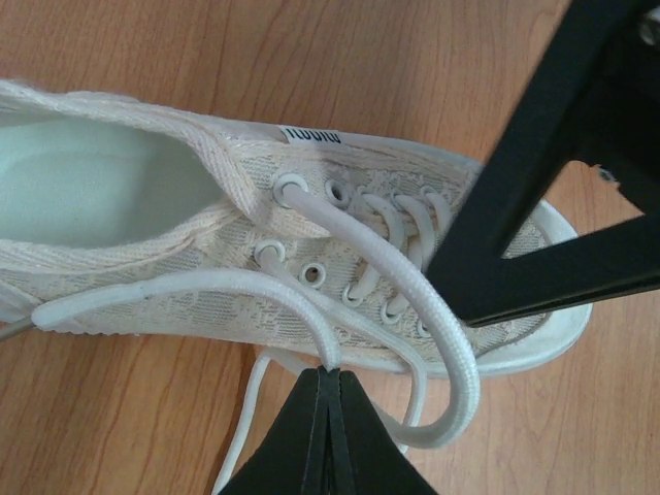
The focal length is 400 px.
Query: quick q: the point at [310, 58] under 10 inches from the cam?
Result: Yep
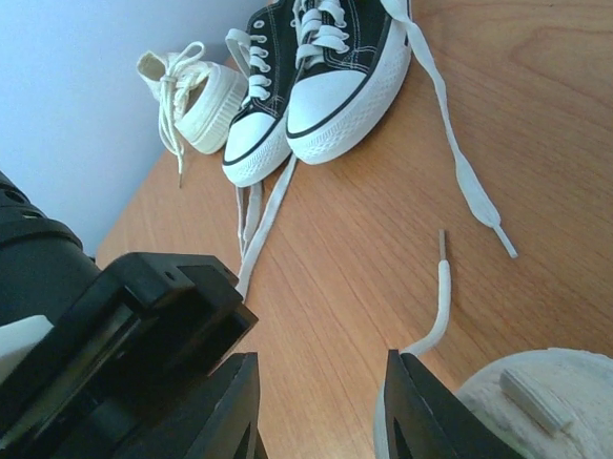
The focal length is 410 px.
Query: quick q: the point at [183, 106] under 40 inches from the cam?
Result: Yep
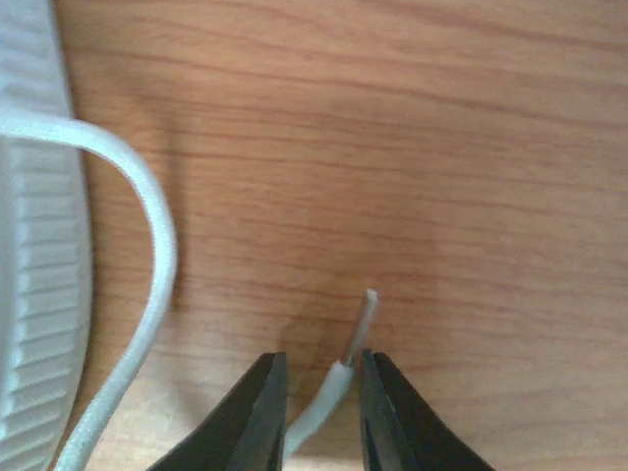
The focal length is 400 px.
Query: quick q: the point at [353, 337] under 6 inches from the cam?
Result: Yep
